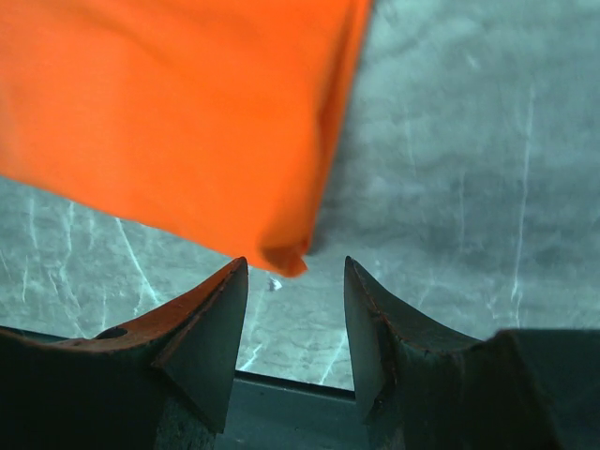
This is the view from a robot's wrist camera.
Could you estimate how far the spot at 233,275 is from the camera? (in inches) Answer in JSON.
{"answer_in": 4.9}
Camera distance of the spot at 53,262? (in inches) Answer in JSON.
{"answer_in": 9.7}
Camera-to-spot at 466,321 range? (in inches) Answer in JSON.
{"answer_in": 6.9}
